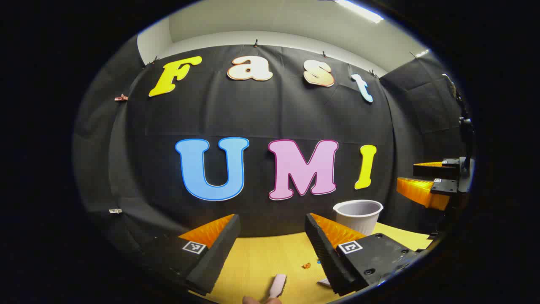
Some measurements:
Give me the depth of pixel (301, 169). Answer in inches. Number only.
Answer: 22.2
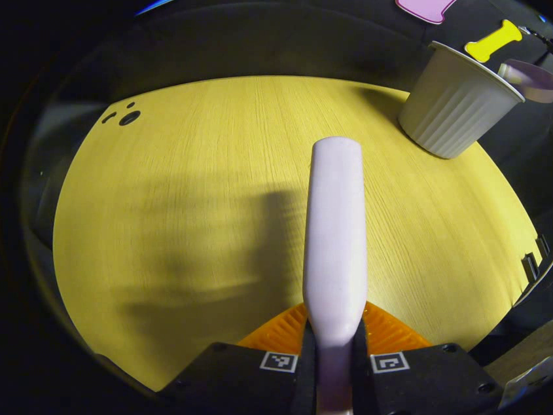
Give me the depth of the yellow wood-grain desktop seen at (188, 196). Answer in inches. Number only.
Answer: 8.5
